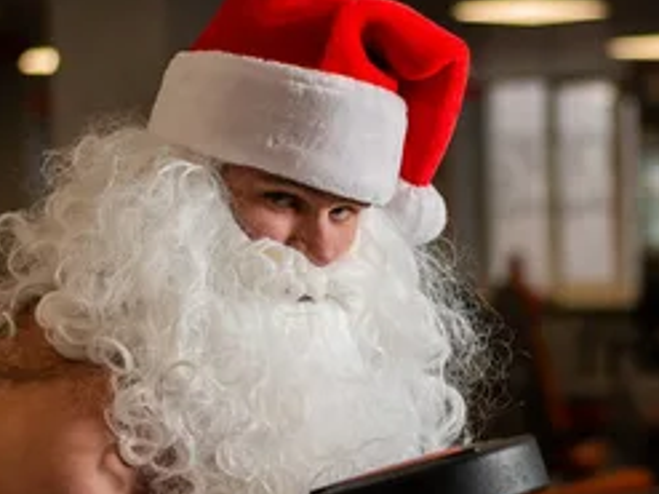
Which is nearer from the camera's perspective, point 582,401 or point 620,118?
point 582,401

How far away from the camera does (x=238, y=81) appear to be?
1744 mm

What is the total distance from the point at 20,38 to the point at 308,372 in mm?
9846

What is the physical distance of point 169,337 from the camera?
65.0 inches

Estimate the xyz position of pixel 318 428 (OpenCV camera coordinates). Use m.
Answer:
(-0.01, 0.15, 1.70)

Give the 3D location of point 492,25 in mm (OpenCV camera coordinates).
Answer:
(904, -1228, 11215)

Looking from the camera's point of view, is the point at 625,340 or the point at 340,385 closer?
the point at 340,385

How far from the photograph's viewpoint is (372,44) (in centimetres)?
177

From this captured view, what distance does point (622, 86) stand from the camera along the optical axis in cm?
1453

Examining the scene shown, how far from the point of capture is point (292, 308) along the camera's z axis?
1.73 meters

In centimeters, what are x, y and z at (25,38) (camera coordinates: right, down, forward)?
(-168, -115, 1135)

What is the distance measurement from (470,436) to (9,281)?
501mm

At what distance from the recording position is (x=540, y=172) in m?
15.9

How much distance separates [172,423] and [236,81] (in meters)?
0.32

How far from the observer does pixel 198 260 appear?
1.67 m

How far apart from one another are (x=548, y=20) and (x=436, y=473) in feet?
31.4

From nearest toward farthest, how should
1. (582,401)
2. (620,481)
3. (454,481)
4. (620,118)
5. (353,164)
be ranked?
1. (454,481)
2. (353,164)
3. (620,481)
4. (582,401)
5. (620,118)

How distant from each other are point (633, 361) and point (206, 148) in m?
11.0

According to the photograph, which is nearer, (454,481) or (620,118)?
(454,481)

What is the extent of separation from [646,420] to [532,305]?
1210 millimetres

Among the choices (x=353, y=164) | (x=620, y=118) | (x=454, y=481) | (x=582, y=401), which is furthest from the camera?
(x=620, y=118)

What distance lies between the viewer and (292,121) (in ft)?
5.65

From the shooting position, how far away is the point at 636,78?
13999 mm
